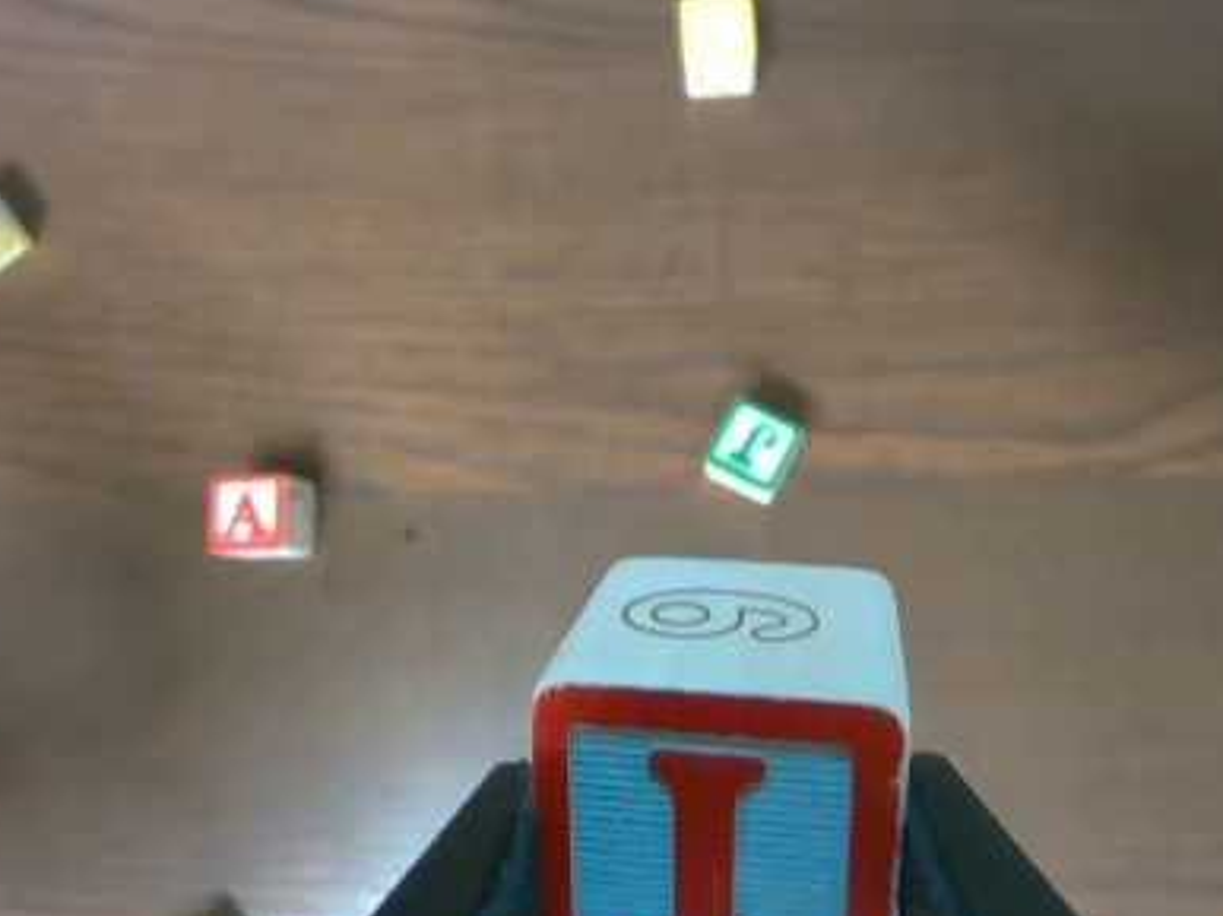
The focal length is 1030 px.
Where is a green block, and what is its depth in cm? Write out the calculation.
Pixel: (755, 448)
Edge pixels: (734, 488), (771, 414)
Size in pixels = √((771 − 734)² + (488 − 414)²) = 83 px
Real size ≈ 3.2 cm
Distance from the camera = focal length × real size ÷ size in pixels = 1030 × 3.2 ÷ 83 = 39.7 cm
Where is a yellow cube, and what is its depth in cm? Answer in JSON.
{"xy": [720, 33], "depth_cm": 42.6}
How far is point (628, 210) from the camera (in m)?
0.448
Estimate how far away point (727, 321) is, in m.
0.438
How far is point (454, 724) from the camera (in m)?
0.414
